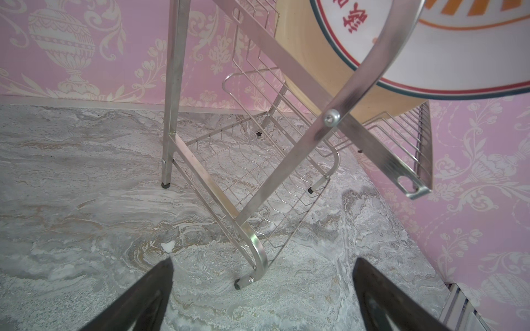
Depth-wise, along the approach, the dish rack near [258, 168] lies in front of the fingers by 15.4 inches.
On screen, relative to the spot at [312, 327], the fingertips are higher.
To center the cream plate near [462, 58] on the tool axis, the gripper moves 5.2 inches right and 3.6 inches up.
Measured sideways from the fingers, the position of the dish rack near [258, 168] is 0.5 inches left.
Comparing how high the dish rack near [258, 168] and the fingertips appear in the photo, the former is higher.
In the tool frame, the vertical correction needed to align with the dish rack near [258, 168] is 6.2 inches down.
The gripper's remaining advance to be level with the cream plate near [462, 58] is 3.0 inches.
